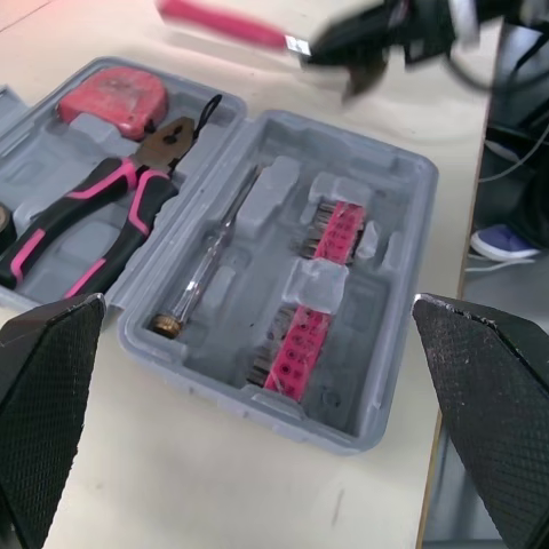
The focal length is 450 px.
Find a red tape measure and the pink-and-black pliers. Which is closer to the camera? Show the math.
Red tape measure: pixel (113, 97), depth ≈ 29.5 cm
Pink-and-black pliers: pixel (72, 208), depth ≈ 24.3 cm
Comparison: 24.3 < 29.5
Closer to the camera: pink-and-black pliers
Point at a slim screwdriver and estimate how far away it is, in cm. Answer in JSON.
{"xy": [205, 262], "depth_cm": 23.4}
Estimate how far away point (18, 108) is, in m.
0.280
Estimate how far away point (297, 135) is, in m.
0.297
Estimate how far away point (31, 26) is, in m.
0.379
